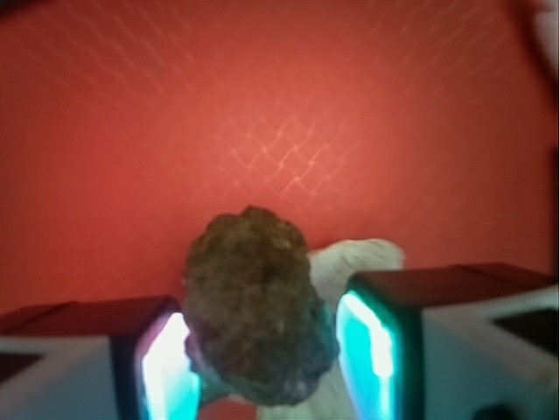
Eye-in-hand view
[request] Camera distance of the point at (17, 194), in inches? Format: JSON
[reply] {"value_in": 4.4}
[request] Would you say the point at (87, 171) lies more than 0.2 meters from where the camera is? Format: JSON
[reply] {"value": false}
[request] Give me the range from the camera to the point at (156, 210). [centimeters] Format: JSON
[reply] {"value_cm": 11.1}
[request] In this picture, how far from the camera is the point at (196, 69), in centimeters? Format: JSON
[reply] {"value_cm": 10.5}
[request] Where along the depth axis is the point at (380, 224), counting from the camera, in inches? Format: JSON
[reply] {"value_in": 4.3}
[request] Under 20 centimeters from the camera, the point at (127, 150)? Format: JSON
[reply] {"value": true}
